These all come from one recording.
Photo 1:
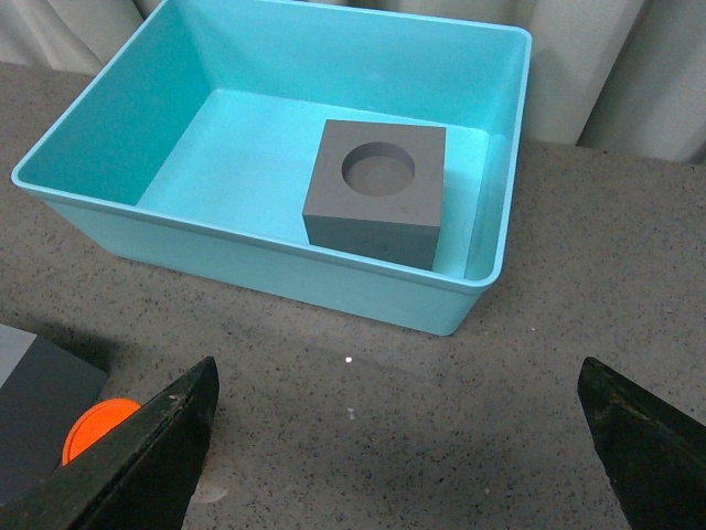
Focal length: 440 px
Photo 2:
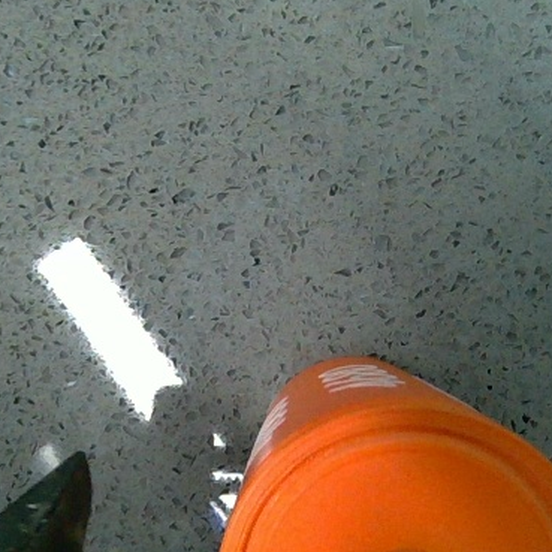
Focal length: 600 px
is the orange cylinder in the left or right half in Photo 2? right
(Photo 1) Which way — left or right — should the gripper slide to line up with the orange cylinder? left
